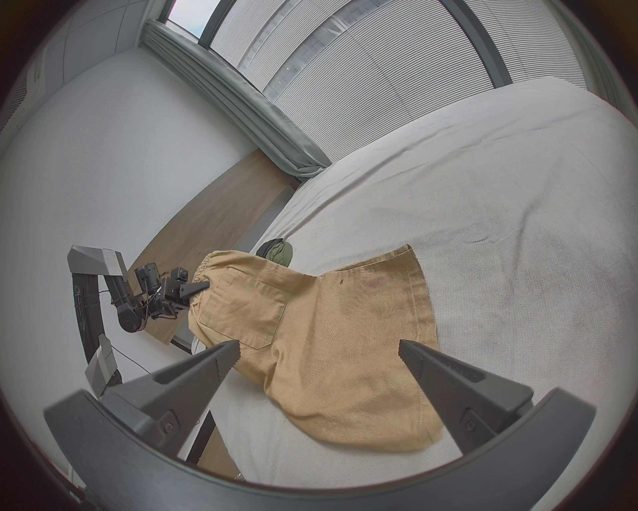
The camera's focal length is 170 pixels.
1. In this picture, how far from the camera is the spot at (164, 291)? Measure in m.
~0.249 m
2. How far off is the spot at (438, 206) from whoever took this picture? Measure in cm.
~26.4 cm
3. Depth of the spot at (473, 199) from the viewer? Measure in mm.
~215 mm
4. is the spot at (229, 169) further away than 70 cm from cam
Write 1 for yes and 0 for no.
1
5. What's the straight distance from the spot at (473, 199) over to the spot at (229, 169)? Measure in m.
~1.310 m
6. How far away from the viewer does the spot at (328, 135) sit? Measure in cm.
~110.2 cm
